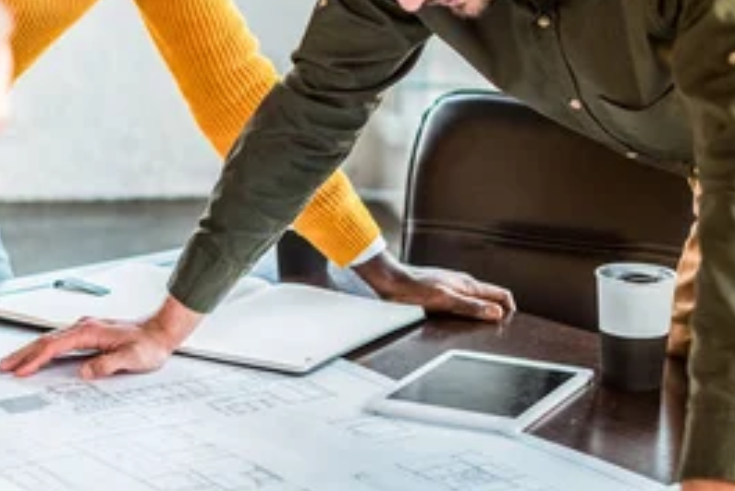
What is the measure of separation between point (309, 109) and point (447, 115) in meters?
0.54

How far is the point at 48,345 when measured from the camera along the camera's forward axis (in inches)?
79.4

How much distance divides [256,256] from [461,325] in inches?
9.6

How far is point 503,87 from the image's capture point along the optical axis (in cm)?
208

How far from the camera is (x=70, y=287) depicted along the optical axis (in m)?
2.28

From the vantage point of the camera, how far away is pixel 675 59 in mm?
1707

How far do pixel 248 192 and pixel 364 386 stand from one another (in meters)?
0.27

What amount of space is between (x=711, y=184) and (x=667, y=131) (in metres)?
0.34

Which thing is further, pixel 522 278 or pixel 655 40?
pixel 522 278

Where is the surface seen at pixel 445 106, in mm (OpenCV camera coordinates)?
(101, -182, 2660)

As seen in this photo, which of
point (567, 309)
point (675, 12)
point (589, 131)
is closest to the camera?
point (675, 12)

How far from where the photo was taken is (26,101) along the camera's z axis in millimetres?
5384

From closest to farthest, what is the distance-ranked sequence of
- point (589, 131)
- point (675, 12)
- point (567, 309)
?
1. point (675, 12)
2. point (589, 131)
3. point (567, 309)

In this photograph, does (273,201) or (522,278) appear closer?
(273,201)

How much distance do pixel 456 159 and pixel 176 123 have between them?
3.00 m

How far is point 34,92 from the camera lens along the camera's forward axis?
542 cm

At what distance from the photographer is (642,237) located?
256 cm

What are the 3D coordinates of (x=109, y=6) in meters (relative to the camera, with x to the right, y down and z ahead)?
(-0.70, -0.65, 5.44)

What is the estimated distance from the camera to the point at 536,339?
217cm

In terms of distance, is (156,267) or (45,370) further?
(156,267)

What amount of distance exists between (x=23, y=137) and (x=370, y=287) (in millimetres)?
3300

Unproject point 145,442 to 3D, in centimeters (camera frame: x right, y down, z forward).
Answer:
(-20, 18, 180)

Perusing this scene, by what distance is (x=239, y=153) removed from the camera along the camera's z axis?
7.09 feet
